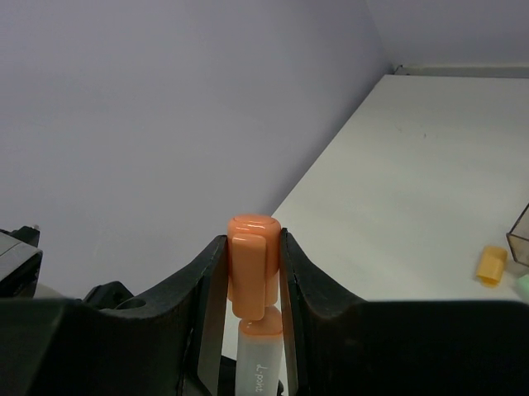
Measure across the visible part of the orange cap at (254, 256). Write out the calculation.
Real span ~ 4.8 cm
Edge pixels: (254, 214), (254, 319)
Span in the image = 319 - 214 = 105 px
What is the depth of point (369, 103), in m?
0.677
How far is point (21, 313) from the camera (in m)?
0.034
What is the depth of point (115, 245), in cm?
53.7
